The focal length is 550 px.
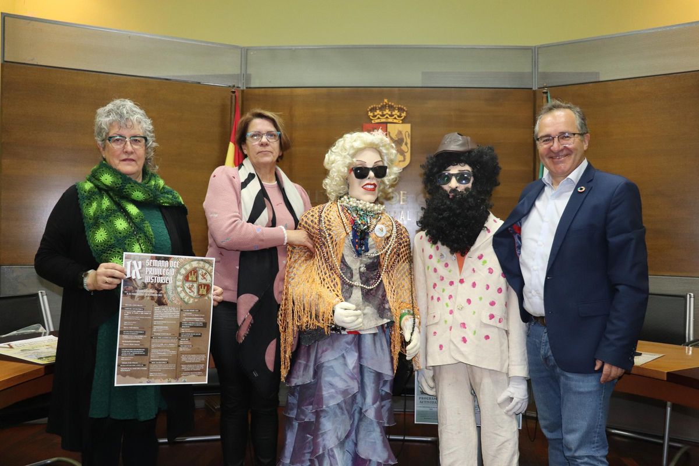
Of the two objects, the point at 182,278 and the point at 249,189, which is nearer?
the point at 182,278

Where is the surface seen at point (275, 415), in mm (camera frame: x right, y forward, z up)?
(-329, 2443, -816)

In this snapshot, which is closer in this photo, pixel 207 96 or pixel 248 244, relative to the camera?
pixel 248 244

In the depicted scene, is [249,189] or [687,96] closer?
[249,189]

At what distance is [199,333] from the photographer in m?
2.10

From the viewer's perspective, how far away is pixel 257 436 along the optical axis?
7.89ft

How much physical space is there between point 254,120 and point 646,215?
2883 millimetres

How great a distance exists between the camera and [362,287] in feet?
7.21

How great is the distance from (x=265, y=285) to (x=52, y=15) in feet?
14.9

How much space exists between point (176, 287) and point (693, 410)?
11.6ft

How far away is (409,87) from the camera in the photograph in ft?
13.8

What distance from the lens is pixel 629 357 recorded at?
74.4 inches

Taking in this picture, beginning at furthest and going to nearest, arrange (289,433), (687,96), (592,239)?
1. (687,96)
2. (289,433)
3. (592,239)

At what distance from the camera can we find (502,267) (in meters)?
2.18

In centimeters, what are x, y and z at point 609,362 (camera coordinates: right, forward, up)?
(89, 187, -44)

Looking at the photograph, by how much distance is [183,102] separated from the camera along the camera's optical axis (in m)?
4.14

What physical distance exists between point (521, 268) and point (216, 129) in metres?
2.84

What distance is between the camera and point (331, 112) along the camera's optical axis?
13.9ft

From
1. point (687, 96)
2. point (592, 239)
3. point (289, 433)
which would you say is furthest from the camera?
point (687, 96)

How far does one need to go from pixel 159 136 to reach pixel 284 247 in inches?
84.1

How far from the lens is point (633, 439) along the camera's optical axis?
3.73m

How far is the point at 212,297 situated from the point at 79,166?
239cm

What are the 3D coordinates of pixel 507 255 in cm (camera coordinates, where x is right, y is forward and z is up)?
(63, 218, -9)
